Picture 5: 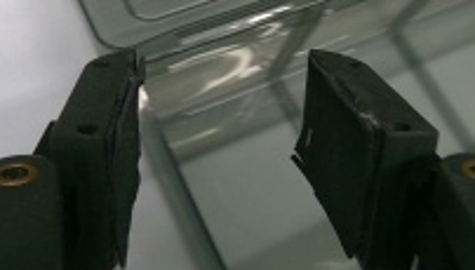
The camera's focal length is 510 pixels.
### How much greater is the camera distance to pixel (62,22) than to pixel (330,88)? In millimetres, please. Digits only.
63

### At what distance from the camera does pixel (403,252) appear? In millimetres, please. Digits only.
84

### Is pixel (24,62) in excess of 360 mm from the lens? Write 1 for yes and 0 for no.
0

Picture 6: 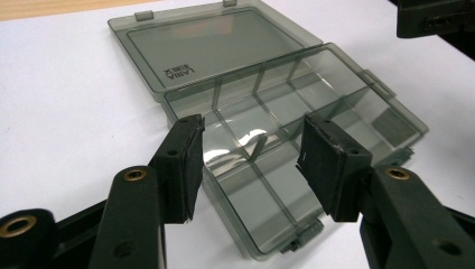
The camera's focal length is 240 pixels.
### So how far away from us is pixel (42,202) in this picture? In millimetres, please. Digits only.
161

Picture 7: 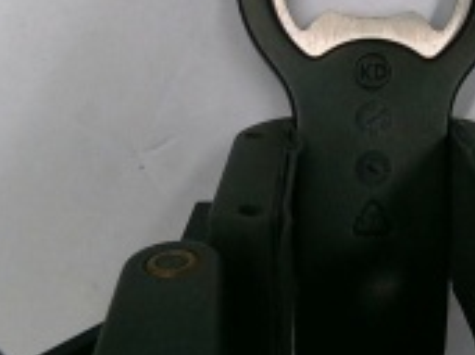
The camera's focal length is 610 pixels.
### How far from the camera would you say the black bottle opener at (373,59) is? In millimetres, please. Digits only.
91

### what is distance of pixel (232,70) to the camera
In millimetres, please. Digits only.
111

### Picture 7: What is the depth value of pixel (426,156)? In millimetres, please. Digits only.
90

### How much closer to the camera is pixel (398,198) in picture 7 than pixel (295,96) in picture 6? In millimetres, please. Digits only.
174

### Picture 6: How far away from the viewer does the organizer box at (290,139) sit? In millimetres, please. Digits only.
230

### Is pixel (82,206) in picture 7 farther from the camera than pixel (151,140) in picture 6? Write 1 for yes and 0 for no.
0

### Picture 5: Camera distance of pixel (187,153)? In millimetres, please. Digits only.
149

